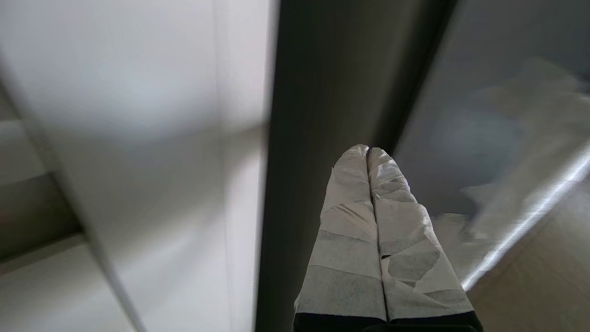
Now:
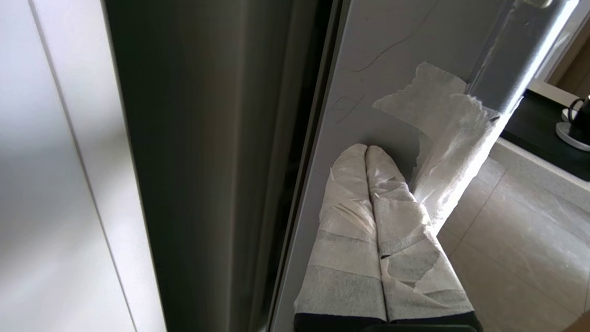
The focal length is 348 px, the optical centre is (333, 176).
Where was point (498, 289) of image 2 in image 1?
[562, 305]
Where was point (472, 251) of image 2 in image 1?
[538, 261]
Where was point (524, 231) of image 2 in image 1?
out of view
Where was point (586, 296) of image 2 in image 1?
out of view
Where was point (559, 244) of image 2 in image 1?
out of view
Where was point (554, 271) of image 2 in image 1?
out of view
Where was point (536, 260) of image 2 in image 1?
out of view
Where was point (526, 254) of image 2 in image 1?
out of view
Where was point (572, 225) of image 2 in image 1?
out of view
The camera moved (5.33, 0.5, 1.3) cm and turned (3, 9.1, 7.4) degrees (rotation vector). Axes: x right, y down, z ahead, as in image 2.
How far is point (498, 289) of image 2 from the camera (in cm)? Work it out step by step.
Same point in image 1: (562, 305)
Lens distortion: small
With the camera's turn undone = (562, 305) rotated by (-3, -9.1, -7.4) degrees = (507, 288)
Disparity in x = 507 - 498 = 9 px, too small to triangulate
Depth ≈ 143.4 cm
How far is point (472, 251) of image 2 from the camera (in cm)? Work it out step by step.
Same point in image 1: (538, 261)
Lens distortion: small
With the camera's turn undone = (538, 261) rotated by (-3, -9.1, -7.4) degrees = (481, 251)
Disparity in x = 481 - 472 = 9 px, too small to triangulate
Depth ≈ 157.6 cm
